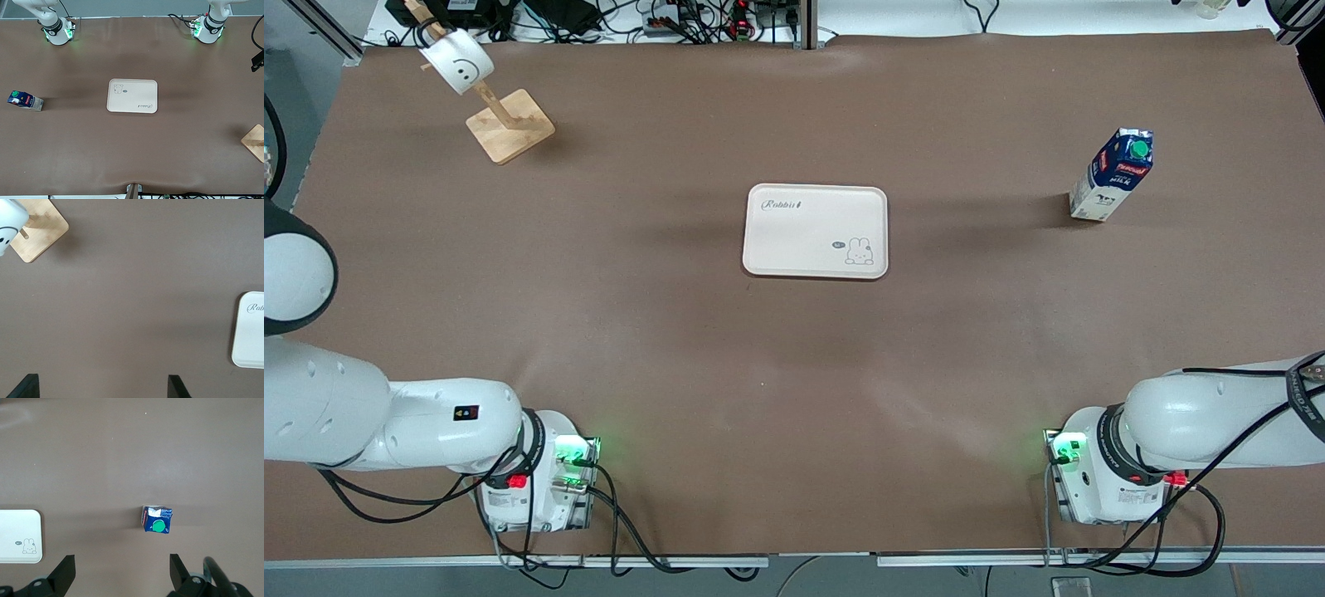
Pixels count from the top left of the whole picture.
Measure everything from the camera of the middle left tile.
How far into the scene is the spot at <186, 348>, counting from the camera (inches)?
25 inches
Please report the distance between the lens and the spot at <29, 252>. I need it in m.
0.59 metres
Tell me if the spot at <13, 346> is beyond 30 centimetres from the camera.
Yes
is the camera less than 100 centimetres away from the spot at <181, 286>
Yes
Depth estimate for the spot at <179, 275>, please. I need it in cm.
62 centimetres
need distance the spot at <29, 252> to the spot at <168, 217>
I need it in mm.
393 millimetres
